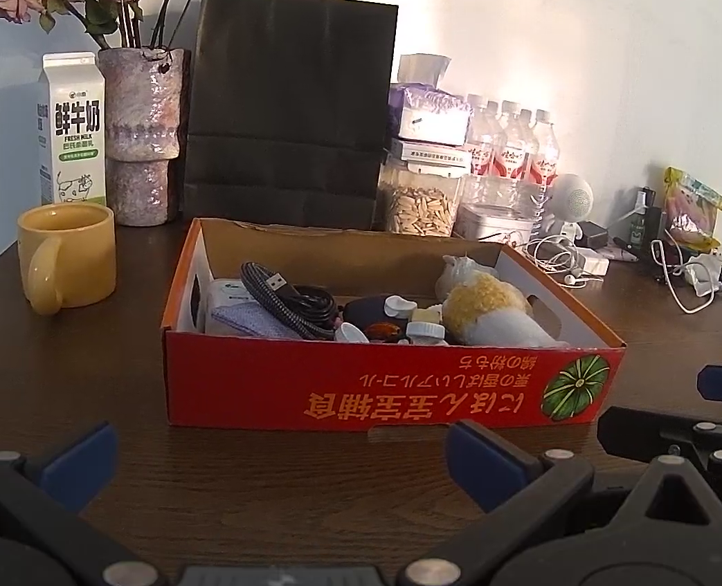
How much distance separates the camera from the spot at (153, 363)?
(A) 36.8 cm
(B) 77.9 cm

A

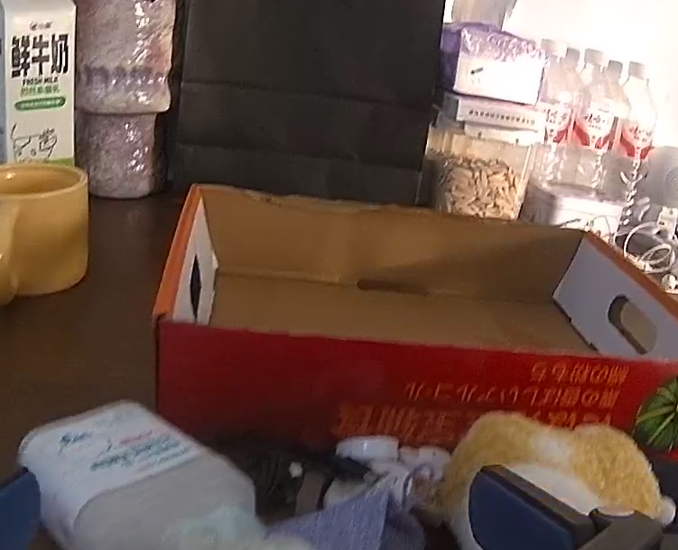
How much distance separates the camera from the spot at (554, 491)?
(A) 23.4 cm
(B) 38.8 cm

A

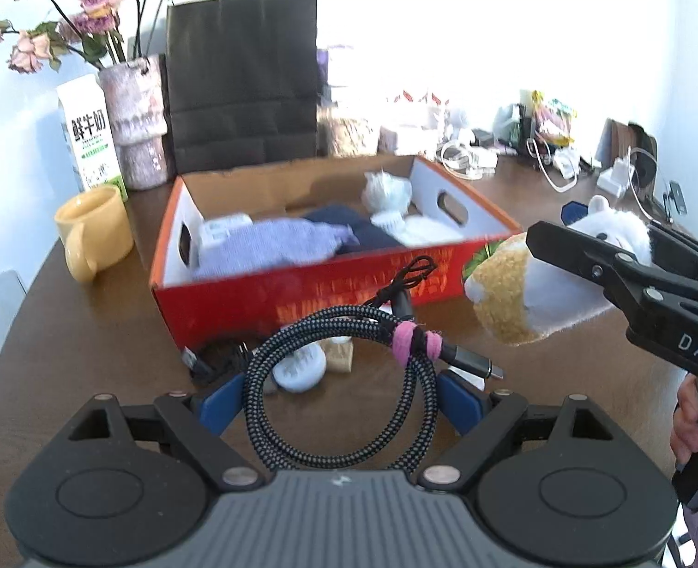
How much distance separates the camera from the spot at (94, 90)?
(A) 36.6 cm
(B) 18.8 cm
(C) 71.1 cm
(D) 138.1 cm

A

